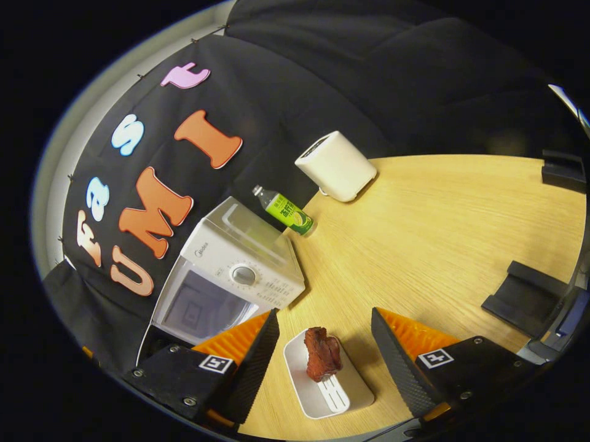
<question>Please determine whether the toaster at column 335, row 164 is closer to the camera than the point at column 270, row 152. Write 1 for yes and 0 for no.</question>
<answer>1</answer>
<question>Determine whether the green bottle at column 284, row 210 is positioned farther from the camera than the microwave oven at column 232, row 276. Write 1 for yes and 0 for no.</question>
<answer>1</answer>
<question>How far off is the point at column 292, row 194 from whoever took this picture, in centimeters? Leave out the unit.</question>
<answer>79.7</answer>
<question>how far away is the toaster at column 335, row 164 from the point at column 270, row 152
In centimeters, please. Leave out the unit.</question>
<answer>42.1</answer>
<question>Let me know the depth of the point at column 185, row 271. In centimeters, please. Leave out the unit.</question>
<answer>31.6</answer>
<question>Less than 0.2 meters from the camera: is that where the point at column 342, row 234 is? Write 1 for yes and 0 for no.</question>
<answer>0</answer>
